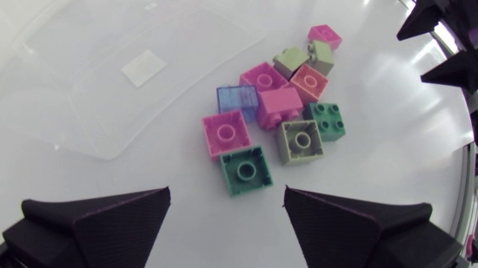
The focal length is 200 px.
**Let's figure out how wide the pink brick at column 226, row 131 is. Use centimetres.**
It measures about 3.1 centimeters.

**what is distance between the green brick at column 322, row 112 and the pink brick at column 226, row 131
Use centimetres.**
Best guess: 8.5 centimeters.

